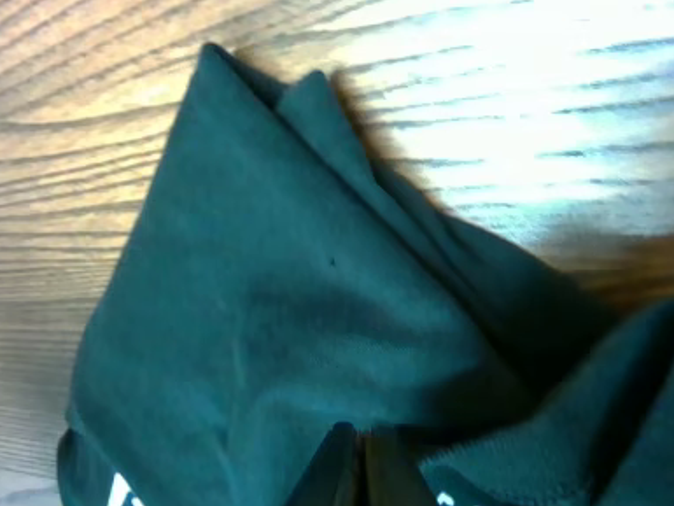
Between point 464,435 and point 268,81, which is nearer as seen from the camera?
point 464,435

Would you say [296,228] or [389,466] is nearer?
[389,466]

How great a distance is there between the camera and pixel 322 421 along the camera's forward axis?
0.467 feet

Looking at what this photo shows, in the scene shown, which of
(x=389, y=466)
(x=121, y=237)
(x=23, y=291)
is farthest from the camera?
(x=23, y=291)

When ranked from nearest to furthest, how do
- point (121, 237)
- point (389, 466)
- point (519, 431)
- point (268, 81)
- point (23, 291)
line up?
1. point (389, 466)
2. point (519, 431)
3. point (268, 81)
4. point (121, 237)
5. point (23, 291)

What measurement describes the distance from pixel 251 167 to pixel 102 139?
0.08m

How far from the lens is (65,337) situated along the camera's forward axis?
241 millimetres

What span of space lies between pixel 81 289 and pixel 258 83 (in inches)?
4.75

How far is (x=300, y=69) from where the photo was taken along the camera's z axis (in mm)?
158

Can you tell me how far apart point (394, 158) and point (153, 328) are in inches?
3.49

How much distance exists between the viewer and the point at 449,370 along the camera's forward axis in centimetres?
13.2

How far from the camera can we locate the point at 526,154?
0.14 m

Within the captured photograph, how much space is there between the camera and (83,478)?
0.660 ft

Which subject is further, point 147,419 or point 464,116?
point 147,419

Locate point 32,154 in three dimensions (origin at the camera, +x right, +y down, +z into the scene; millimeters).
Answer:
(-115, -37, 219)

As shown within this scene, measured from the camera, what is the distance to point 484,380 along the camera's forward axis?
0.13 metres

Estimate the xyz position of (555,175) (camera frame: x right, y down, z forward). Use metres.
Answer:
(0.053, -0.019, 0.134)

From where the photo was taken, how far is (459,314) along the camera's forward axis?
135 millimetres

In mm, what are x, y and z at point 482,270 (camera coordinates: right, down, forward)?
(37, 4, 144)

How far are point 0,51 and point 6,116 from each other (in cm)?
2.4

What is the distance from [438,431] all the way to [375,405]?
0.02 m

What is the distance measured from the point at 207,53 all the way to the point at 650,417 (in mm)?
139

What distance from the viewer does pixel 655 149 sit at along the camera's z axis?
123 millimetres
